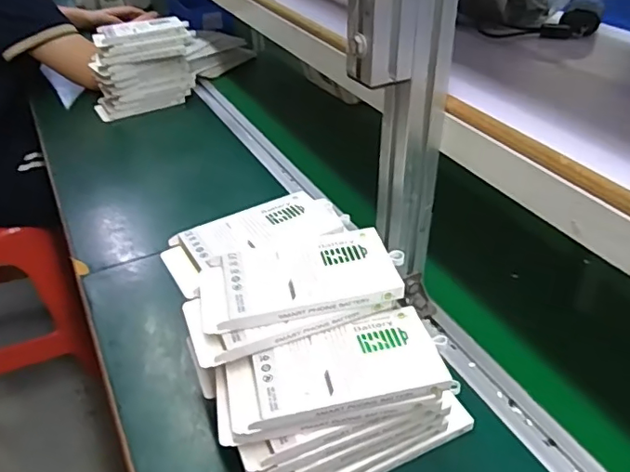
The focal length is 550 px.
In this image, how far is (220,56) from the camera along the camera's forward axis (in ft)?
3.633

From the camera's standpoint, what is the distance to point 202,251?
0.477 m

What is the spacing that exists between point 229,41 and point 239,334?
89.0 cm

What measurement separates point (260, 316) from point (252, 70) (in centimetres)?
97.1

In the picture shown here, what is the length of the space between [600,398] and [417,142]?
0.354 metres

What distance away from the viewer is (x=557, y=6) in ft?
2.092

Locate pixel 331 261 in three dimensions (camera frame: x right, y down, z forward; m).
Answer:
(0.013, 0.020, 0.436)

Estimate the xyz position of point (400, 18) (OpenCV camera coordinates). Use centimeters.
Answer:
(6.5, -16.6, 41.4)

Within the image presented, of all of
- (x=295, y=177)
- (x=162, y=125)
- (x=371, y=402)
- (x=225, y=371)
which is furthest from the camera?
(x=162, y=125)

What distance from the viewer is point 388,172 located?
20.53 inches

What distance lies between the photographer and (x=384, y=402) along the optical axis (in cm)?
37.3

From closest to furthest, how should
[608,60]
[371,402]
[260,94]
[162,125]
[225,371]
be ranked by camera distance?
[371,402] → [225,371] → [608,60] → [162,125] → [260,94]

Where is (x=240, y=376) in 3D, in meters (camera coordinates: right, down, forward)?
(-0.054, 0.103, 0.397)

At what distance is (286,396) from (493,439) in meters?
0.202

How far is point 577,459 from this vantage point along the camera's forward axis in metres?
0.450

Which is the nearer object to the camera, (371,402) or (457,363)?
(371,402)

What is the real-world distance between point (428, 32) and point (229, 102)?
0.650 metres

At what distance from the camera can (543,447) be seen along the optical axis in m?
0.456

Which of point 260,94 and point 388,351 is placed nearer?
point 388,351

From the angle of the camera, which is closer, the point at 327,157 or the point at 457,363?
the point at 457,363

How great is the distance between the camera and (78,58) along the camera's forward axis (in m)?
1.017

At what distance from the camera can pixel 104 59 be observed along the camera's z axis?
907mm

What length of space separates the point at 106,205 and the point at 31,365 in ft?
1.915
